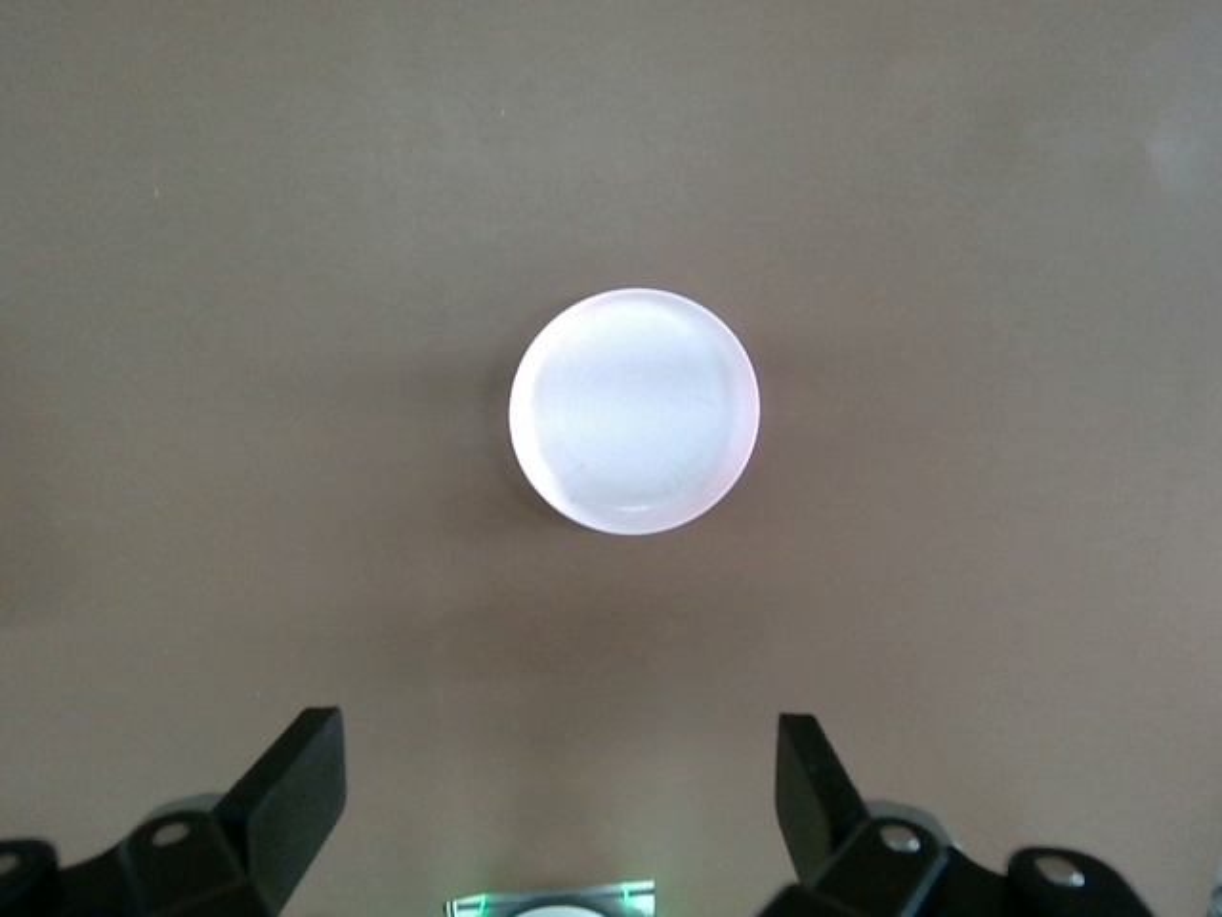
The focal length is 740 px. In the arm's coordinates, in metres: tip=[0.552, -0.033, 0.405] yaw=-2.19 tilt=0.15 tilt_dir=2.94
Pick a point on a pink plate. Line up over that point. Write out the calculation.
Pink plate: pixel (634, 409)
Where the gripper would land: (560, 404)
Gap right in the picture ≈ 0.056 m
Gap up in the picture ≈ -0.006 m
Picture right, in the arm's axes = (cos(yaw), sin(yaw)) = (cos(-2.19), sin(-2.19)) = (-0.580, -0.814)
Picture up, in the arm's axes = (-sin(yaw), cos(yaw)) = (0.814, -0.580)
Move = gap right · picture right + gap up · picture up = 0.056 · (-0.580, -0.814) + (-0.006) · (0.814, -0.580) = (-0.037, -0.042) m
New position = tip + move = (0.552, -0.033) + (-0.037, -0.042) = (0.515, -0.075) m
Length of the move = √((-0.037)² + (-0.042)²) = 0.056 m
Lined up already (within 0.02 m)? 0.056 ≥ 0.02, so no
